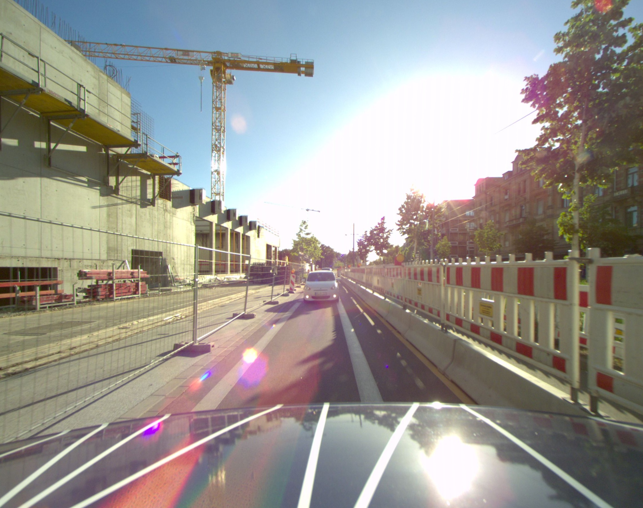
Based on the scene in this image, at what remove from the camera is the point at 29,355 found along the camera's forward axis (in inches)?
180

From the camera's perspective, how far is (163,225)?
17815 millimetres

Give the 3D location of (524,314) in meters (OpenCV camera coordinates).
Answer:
(1.78, 0.53, 2.24)

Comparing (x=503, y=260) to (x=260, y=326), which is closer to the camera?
(x=260, y=326)

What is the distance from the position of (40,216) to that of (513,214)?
53649 mm

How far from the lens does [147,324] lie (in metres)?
7.15

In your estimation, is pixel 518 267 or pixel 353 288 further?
pixel 518 267

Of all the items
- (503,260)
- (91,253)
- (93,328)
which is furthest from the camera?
(503,260)

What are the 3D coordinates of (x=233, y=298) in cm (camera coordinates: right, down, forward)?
(-440, 230, 1336)

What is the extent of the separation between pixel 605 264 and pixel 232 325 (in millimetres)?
38529

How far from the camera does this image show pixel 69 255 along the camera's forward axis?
12.0m

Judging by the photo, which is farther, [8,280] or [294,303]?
[8,280]

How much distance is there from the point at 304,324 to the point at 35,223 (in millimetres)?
11709

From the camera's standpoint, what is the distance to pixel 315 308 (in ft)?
36.8

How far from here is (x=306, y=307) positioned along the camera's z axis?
458 inches

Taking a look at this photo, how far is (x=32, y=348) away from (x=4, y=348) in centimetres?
57

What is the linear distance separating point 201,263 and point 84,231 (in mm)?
27956

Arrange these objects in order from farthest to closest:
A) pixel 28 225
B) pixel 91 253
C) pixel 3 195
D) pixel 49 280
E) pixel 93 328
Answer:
pixel 49 280
pixel 91 253
pixel 28 225
pixel 3 195
pixel 93 328

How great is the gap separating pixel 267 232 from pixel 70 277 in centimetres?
3159

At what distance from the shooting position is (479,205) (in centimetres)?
5297

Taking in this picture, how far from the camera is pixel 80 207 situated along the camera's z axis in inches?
497

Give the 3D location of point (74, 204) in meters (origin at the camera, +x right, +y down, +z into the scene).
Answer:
(-11.09, -2.17, 12.34)

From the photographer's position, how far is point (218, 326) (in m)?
7.75
